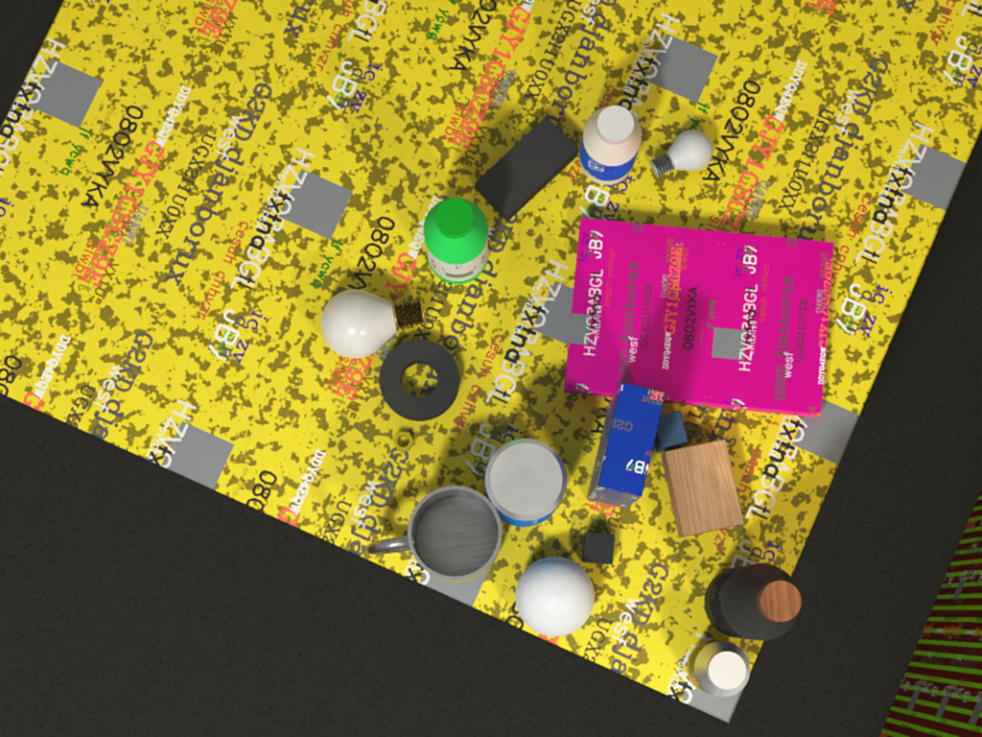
[request] how far is it the bottle located at (456, 240) to the point at (495, 624)
[metres] Number only.
[reply] 1.08
[request] Which is farther away in this picture, the point at (495, 624) or the bulb located at (685, 154)?
[reply] point at (495, 624)
[request] How far is the cube located at (598, 548) to the bulb located at (685, 154)? [metres] Number only.
[reply] 0.35
[request] How far does the camera sit from the bottle located at (456, 240)? [metres] Number only.
[reply] 1.49
